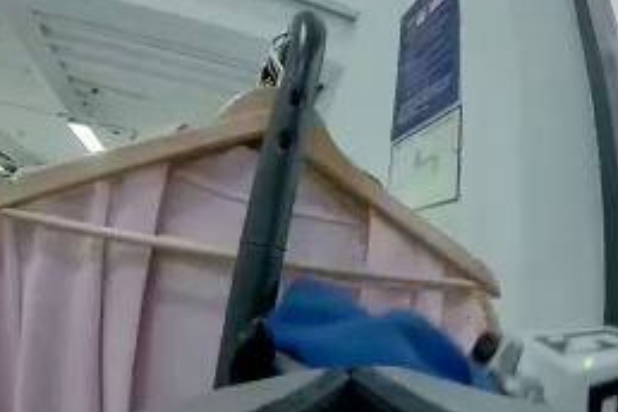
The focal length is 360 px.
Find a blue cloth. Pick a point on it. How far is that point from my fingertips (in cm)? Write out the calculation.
Where the fingertips would meet: pixel (378, 367), depth ≈ 11.0 cm
Blue cloth: pixel (322, 329), depth ≈ 14.8 cm
Ahead = object depth - fingertip depth = 14.8 - 11.0 = 3.8 cm
Right of the fingertips ≈ -2.1 cm
Down from the fingertips ≈ 0.1 cm
Total distance = √(ahead² + right² + down²) = √(3.8² + (-2.1)² + 0.1²) = 4.3 cm
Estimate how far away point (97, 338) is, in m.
0.213
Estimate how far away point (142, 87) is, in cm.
249.9
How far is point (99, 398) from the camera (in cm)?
20.7
